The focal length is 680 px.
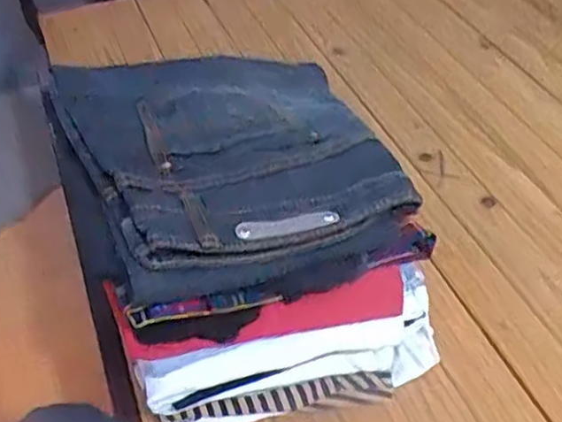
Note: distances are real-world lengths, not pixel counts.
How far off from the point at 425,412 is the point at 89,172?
1.043ft

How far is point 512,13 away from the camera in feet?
4.020

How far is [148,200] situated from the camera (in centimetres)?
44.9

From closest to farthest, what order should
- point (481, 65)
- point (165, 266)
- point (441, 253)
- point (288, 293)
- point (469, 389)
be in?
point (165, 266), point (288, 293), point (469, 389), point (441, 253), point (481, 65)

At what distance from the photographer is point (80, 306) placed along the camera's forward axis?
1093mm

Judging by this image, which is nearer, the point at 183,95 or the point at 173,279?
the point at 173,279

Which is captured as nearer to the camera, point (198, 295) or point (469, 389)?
point (198, 295)

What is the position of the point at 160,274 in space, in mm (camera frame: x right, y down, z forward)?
(-76, 40, 420)

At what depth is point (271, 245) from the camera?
1.459ft

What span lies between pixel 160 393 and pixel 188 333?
0.169 feet

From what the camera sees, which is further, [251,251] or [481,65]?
[481,65]

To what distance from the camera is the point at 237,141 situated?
1.745 ft

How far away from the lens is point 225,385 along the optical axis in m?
0.477

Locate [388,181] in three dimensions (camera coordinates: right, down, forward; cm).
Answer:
(7.4, -2.0, 47.5)

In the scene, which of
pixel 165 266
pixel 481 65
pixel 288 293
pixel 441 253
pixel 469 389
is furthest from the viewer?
pixel 481 65

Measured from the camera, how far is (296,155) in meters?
0.517

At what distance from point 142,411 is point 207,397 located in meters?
0.054

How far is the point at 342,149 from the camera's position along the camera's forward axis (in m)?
0.517

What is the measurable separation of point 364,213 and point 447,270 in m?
0.186

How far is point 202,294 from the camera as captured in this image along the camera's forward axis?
1.424 feet

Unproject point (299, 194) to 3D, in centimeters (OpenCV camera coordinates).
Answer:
(1.3, -1.2, 47.8)

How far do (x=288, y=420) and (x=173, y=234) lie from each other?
198 mm

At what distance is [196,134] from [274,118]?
7.3 centimetres
